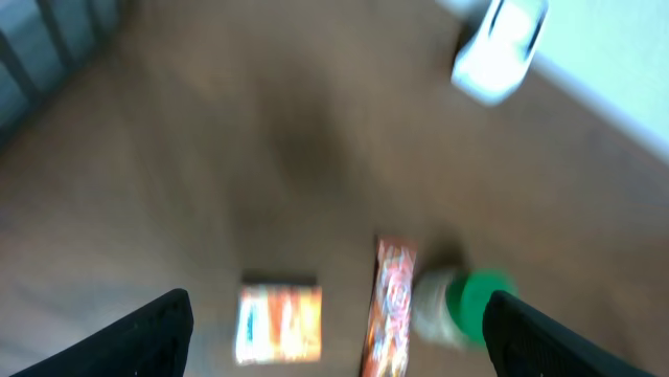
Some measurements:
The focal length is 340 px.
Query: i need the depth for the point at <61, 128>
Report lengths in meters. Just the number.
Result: 0.277
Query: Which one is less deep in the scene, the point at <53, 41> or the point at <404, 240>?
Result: point at <53, 41>
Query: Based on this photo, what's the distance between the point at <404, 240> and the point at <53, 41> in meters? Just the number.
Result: 0.351
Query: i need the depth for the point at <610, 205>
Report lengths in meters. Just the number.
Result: 0.517
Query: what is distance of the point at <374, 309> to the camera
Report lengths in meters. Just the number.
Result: 0.336
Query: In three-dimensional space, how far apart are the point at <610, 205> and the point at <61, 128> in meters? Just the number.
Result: 0.696
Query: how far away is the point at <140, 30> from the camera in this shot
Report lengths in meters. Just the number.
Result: 0.321
